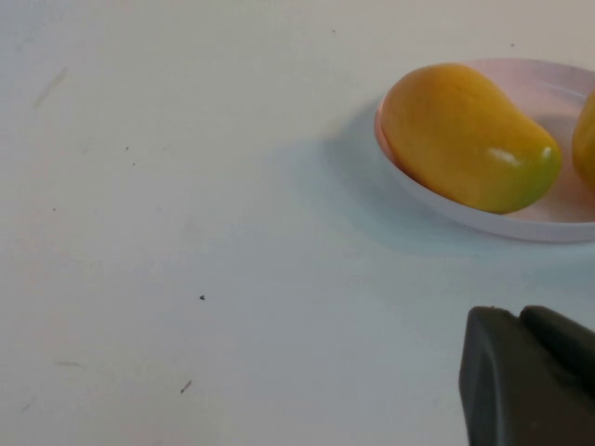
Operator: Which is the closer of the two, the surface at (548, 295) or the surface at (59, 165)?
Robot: surface at (548, 295)
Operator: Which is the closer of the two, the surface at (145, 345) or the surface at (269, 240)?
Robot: surface at (145, 345)
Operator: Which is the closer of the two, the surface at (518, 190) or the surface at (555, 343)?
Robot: surface at (555, 343)
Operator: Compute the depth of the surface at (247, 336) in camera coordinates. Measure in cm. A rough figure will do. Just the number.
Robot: 27
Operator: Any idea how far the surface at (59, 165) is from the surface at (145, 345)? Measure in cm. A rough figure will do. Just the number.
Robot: 17
